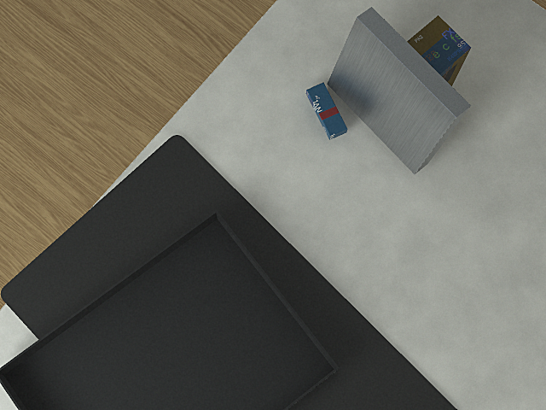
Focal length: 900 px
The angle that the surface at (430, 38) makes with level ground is 0°.
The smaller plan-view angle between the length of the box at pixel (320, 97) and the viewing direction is 26°.
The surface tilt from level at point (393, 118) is 76°.
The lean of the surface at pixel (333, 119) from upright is 90°.
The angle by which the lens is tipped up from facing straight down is 16°.
